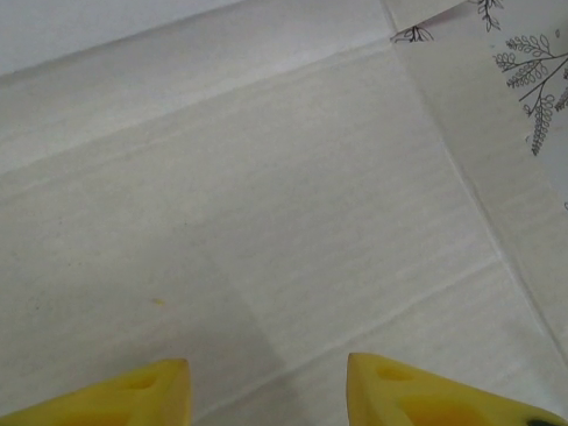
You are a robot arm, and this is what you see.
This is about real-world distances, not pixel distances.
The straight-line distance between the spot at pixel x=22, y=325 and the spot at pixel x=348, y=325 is 8.3 cm.
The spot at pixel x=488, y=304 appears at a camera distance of 13.5 cm.
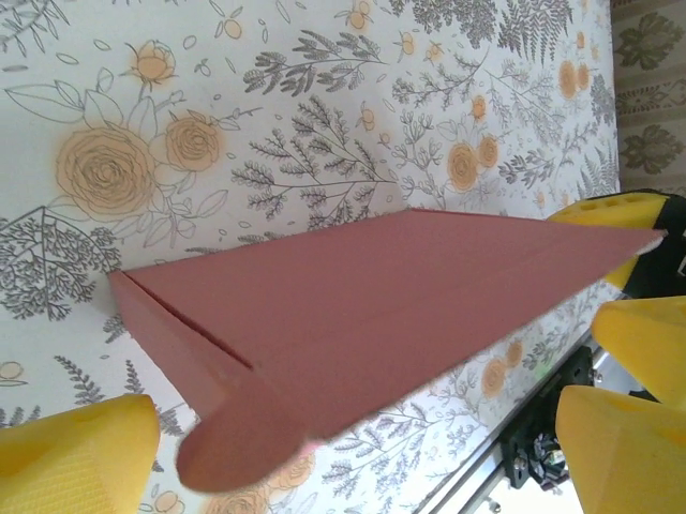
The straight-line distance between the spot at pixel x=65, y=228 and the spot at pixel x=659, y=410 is 20.7 cm.
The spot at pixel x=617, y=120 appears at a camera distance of 59.4 cm.
